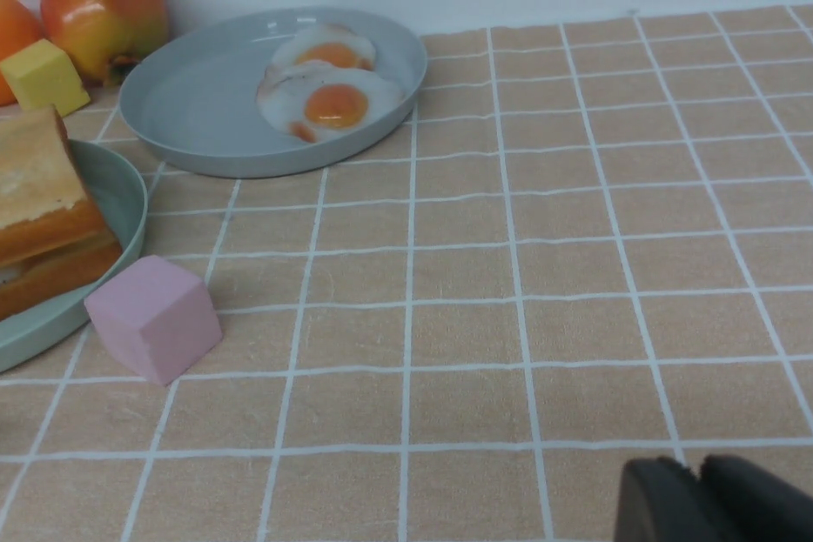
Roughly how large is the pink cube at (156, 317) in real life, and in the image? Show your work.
True size ≈ 4.8 cm
Edge pixels: (123, 271), (190, 366)
Size in the image = sqrt((190 - 123)^2 + (366 - 271)^2) = 116 px
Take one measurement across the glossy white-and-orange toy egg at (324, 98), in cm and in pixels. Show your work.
True size ≈ 7.5 cm
Edge pixels: (266, 120), (381, 77)
Size in the image = sqrt((381 - 266)^2 + (120 - 77)^2) = 123 px
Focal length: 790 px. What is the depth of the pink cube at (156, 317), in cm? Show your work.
Depth = focal length * true size / size in the image = 790 * 4.8 / 116 = 32.7 cm
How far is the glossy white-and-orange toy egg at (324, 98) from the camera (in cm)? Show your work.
Depth = focal length * true size / size in the image = 790 * 7.5 / 123 = 48.2 cm
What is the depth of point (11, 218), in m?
0.34
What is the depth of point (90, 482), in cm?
29.5
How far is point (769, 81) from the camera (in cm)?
44.6
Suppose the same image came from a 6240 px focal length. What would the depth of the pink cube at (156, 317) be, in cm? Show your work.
Depth = focal length * true size / size in the image = 6240 * 4.8 / 116 = 258.2 cm
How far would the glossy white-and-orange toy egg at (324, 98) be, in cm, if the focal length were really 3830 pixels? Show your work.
Depth = focal length * true size / size in the image = 3830 * 7.5 / 123 = 233.5 cm
